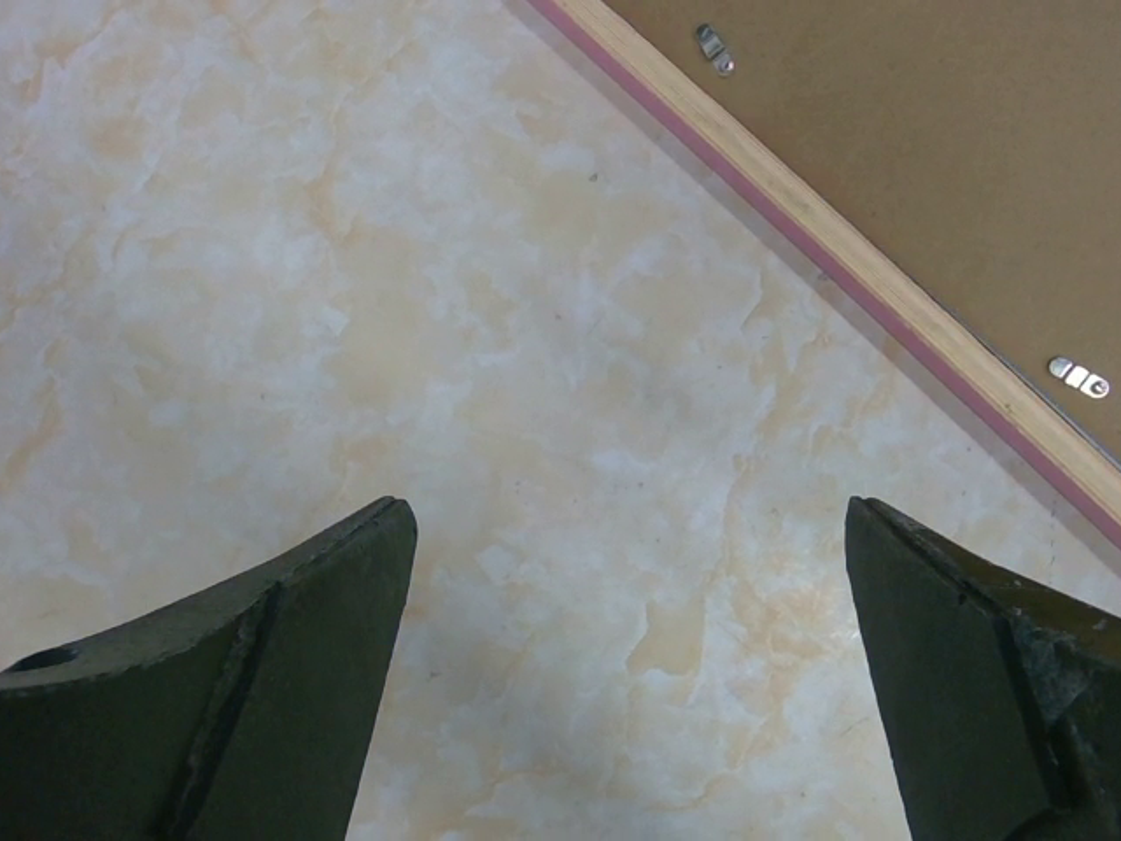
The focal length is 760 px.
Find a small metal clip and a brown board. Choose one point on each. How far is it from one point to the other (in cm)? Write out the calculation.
Small metal clip: pixel (1065, 368), depth ≈ 30.9 cm
Brown board: pixel (1086, 156), depth ≈ 31.8 cm
Difference in the image plane ≈ 9.2 cm
Depth difference = 31.8 - 30.9 = 0.9 cm
Straight-line distance = √(difference in the image plane² + depth difference²) = √(9.2² + 0.9²) = 9.2 cm
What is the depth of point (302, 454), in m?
0.331
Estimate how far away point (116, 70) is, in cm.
35.1
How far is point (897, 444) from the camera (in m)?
0.314
